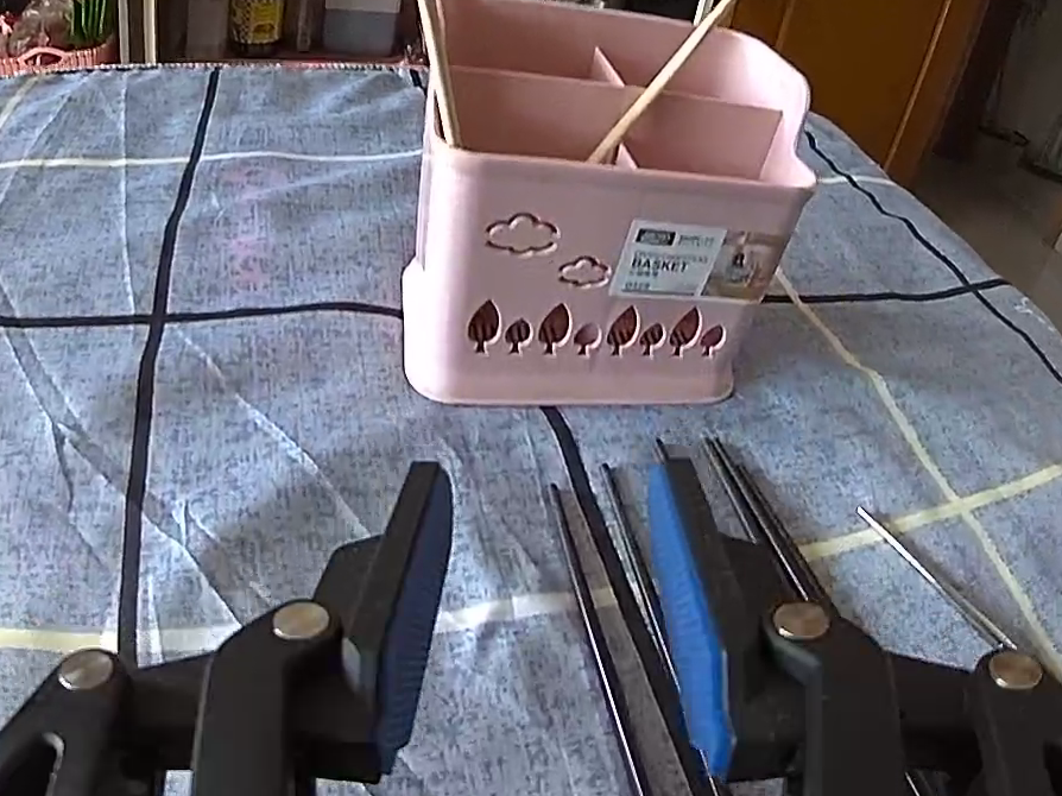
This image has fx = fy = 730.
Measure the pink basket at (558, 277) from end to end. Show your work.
True size ≈ 16.9 cm
Edge pixels: (586, 403), (637, 15)
Apparent size = √((637 - 586)² + (403 - 15)²) = 391 px
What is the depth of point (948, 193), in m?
2.610
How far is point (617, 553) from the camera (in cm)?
24.2
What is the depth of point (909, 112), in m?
1.736
